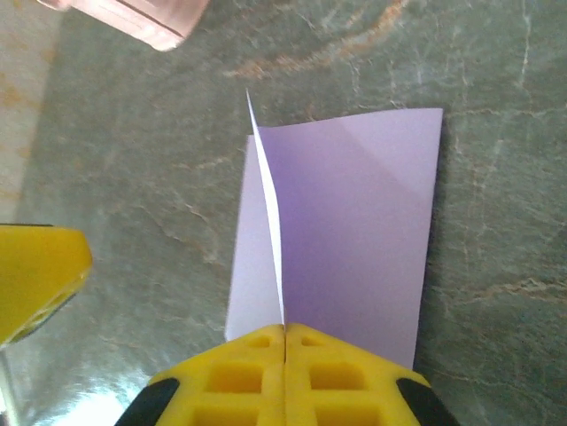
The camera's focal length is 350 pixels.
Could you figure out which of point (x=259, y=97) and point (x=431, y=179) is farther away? Point (x=259, y=97).
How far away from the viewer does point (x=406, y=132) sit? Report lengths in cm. 12.2cm.
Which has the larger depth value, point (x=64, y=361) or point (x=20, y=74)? Point (x=20, y=74).
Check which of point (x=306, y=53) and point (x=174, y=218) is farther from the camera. Point (x=174, y=218).
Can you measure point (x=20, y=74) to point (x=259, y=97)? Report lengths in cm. 44.3cm.
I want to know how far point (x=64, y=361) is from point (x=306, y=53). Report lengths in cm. 32.2cm.
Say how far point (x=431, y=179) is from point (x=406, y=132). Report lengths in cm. 1.9cm.
